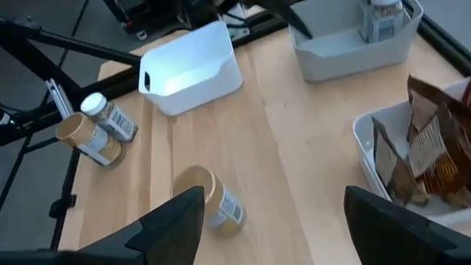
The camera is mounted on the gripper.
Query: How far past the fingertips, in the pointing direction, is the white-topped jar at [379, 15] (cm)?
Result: 35.7
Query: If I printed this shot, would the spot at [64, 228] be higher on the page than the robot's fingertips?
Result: no
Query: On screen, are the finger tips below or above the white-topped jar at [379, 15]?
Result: below
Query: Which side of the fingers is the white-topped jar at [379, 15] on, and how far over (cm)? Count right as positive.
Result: +18.8
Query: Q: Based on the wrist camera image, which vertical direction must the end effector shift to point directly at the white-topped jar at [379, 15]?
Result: up
